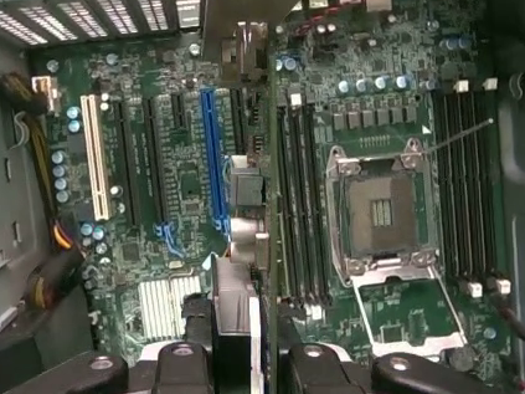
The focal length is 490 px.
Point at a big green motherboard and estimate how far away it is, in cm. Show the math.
Position in the image: (377, 97)
Edges: (60, 206), (499, 178)
Apparent span = √((499 − 60)² + (206 − 178)²) = 440 px
Real span ≈ 31.5 cm
Depth = focal length × real span ÷ apparent span = 490 × 31.5 ÷ 440 = 35.1 cm
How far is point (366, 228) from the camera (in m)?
0.35
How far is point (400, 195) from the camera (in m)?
0.35
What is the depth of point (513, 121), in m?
0.34
